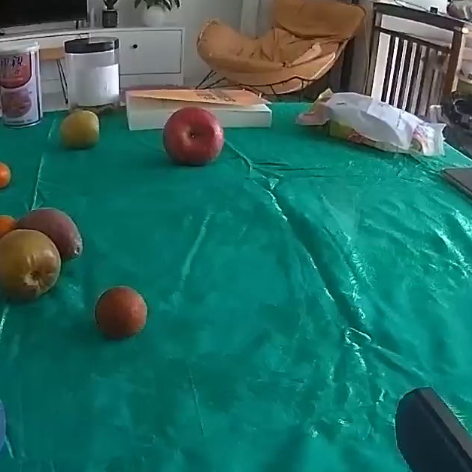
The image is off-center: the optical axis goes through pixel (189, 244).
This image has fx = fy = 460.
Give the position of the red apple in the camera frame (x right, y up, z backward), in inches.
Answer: (-0.2, 5.3, -19.5)
